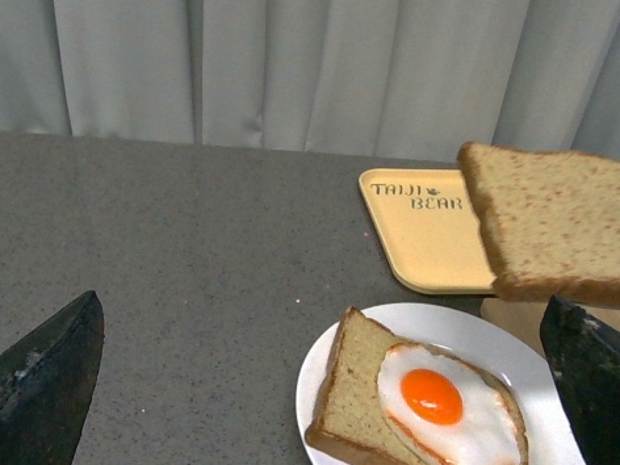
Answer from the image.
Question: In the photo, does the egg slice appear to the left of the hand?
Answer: No.

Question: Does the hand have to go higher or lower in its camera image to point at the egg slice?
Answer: Down.

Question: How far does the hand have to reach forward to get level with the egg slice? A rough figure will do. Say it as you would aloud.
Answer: One hundred fifty-five millimetres.

